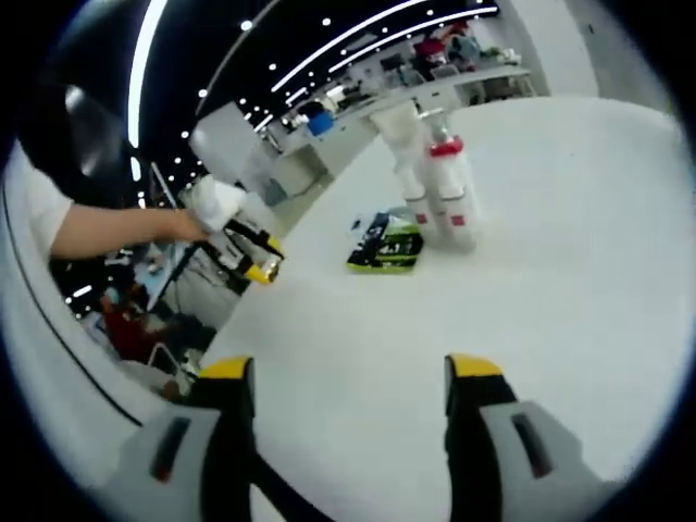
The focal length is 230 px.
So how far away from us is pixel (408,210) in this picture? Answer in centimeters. Roughly 38.8 cm.
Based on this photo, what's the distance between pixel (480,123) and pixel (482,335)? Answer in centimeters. Around 65.4 cm, point to point.
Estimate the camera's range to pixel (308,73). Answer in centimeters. About 396.8 cm.
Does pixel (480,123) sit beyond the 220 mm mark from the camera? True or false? true
